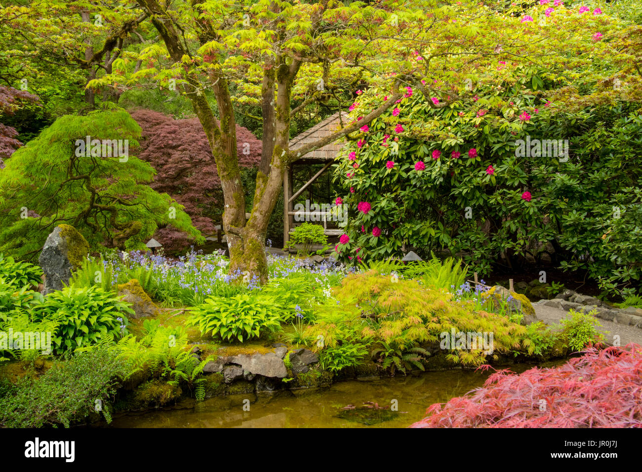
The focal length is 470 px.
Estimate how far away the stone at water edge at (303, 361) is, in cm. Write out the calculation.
Endpoints: (290, 362), (317, 355)
Physical span ≈ 32.0 cm
Span in the image = √((317 - 290)² + (362 - 355)²) = 28 px
Distance = focal length × physical span / span in the image = 470 × 32.0 / 28 = 537.1 cm
